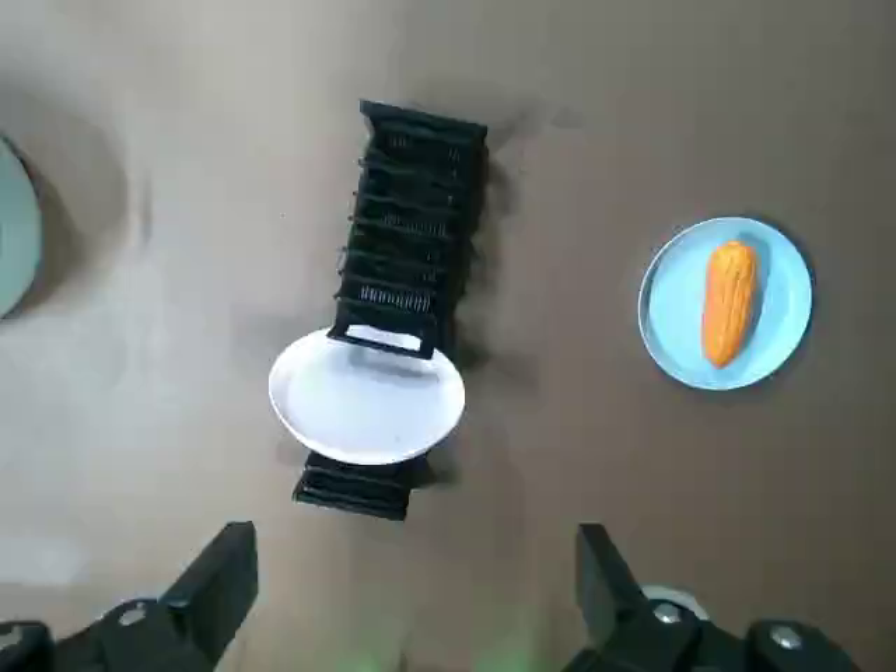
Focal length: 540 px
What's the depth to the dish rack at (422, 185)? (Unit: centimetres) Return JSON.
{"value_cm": 54.8}

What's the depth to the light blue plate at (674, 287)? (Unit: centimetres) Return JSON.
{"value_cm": 58.8}

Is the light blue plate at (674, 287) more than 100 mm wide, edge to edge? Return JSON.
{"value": true}

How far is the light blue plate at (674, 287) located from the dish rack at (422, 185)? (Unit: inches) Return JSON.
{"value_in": 11.5}

